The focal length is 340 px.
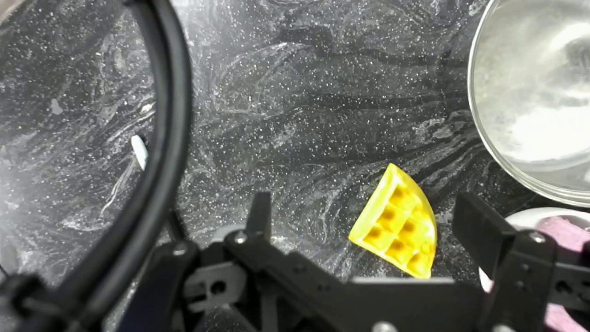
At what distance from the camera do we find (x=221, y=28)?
328mm

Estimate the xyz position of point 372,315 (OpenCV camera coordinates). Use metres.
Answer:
(0.016, 0.032, 0.073)

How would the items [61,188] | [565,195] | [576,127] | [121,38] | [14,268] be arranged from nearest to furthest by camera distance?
[565,195] → [576,127] → [121,38] → [61,188] → [14,268]

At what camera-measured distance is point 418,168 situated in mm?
328

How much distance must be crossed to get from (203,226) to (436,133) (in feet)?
0.839

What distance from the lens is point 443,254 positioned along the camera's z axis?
340 millimetres

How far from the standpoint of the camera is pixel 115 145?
14.01 inches

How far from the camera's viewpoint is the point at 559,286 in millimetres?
114

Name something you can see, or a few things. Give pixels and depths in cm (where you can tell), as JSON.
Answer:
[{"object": "black cable", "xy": [175, 115]}, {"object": "white dish", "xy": [526, 218], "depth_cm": 30.1}, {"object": "metal pot", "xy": [544, 83], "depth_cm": 29.7}, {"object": "yellow waffle wedge", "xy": [403, 226], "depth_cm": 30.4}, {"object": "dark countertop", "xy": [299, 124], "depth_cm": 33.4}, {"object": "white-tipped pen", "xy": [139, 151], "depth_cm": 34.6}]

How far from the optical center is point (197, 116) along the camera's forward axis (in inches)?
13.55

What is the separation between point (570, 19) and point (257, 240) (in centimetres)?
33.4

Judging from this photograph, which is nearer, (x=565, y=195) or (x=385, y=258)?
(x=565, y=195)

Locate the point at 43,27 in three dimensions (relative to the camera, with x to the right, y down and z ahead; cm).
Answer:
(-25.9, -14.2, 34.5)

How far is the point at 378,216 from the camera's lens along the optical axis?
0.993ft

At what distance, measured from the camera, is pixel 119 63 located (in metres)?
0.342

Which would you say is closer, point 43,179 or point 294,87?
point 294,87

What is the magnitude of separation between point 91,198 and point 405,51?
0.358 m

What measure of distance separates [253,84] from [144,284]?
0.873 ft
